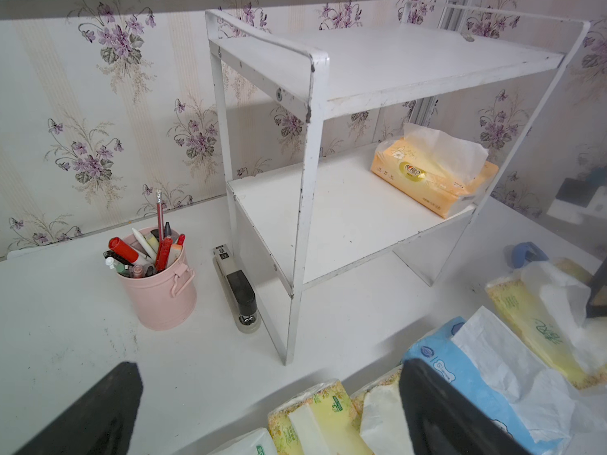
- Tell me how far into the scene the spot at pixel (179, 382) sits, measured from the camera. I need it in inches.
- 13.9 in.
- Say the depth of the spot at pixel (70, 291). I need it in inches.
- 16.6 in.
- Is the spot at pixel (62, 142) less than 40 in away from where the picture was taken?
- Yes.
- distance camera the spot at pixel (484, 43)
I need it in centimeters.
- 31.1 cm.
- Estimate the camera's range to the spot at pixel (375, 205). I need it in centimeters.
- 38.3 cm.
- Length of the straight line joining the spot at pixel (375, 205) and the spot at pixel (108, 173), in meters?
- 0.495 m.
